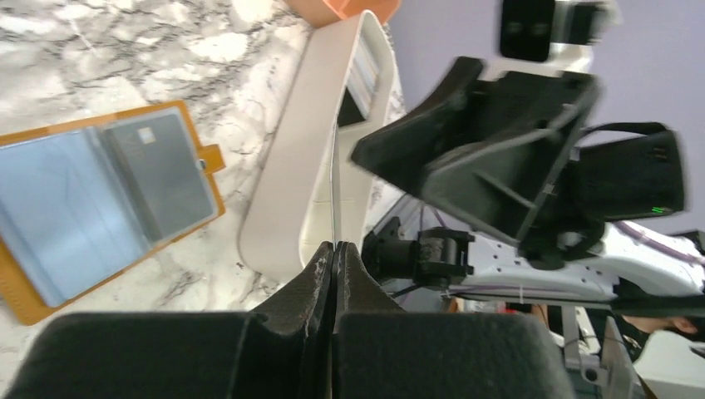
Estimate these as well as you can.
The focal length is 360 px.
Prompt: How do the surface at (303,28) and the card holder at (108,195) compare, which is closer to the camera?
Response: It's the card holder at (108,195).

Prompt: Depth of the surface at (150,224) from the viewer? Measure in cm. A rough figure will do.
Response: Looks like 26 centimeters.

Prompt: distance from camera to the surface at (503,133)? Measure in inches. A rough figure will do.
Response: It's roughly 7 inches from the lens.

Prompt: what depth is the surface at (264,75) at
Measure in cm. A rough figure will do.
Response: 39 centimeters or so.

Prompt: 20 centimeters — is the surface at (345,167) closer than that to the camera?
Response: No

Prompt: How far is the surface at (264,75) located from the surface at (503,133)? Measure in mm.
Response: Roughly 287 millimeters.

